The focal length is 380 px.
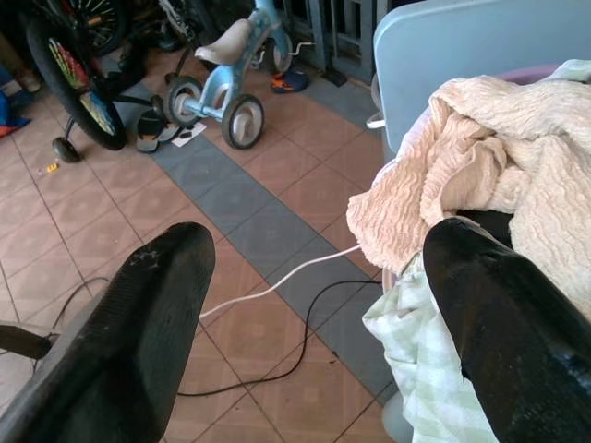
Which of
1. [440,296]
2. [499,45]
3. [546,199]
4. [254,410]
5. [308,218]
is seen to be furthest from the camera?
[308,218]

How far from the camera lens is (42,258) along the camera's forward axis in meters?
1.09

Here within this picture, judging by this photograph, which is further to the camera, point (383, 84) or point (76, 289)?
point (76, 289)

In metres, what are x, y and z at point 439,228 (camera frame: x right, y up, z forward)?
(0.037, -0.002, 0.098)

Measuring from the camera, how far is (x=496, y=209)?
0.833ft

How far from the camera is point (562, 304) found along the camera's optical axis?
6.1cm

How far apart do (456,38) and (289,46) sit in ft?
3.30

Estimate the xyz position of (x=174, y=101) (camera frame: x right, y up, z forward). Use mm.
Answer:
(-399, 389, 1206)

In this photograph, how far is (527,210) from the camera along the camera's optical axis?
0.747 ft

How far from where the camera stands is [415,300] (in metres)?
0.22

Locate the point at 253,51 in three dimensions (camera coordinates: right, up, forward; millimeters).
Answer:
(-140, 541, 1174)

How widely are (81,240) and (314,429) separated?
84.1 cm

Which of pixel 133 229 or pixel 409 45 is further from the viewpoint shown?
pixel 133 229

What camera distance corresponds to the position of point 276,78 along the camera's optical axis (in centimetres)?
128.4

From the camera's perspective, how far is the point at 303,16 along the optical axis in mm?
1275

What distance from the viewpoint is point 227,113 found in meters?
1.07

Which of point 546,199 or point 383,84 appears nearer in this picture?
point 546,199

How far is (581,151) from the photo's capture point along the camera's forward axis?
22.1cm

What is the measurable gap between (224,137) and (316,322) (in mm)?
602

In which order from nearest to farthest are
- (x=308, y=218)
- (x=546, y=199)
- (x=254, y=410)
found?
1. (x=546, y=199)
2. (x=254, y=410)
3. (x=308, y=218)

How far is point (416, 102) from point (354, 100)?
2.727ft

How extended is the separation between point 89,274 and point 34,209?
365mm

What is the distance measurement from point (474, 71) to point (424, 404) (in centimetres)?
33.8
